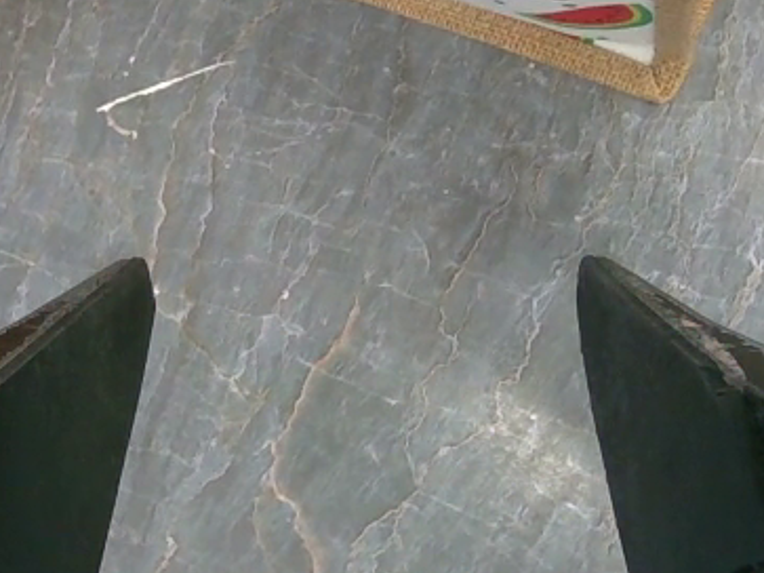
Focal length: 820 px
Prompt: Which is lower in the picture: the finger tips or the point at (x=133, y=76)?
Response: the finger tips

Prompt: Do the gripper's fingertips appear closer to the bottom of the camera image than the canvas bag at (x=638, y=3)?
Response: yes

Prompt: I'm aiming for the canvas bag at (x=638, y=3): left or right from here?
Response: right

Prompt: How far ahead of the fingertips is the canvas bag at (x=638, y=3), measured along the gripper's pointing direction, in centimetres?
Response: 10.2 cm

